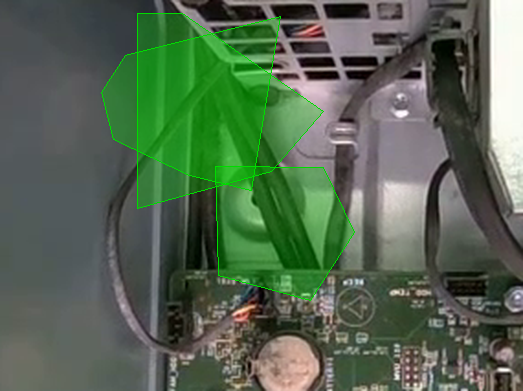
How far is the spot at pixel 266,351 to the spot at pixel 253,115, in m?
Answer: Approximately 0.08 metres
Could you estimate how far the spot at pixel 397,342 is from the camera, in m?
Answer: Approximately 0.22 metres
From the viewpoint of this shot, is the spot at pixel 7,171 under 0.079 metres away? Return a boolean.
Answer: False
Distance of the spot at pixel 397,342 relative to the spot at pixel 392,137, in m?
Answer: Approximately 0.07 metres
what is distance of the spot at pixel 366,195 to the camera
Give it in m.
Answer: Approximately 0.24 metres
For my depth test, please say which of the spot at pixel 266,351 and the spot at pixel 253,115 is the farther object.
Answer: The spot at pixel 253,115
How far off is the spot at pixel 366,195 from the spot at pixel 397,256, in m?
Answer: Approximately 0.02 metres
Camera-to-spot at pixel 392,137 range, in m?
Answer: Approximately 0.24 metres
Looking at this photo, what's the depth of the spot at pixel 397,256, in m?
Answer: Approximately 0.24 metres
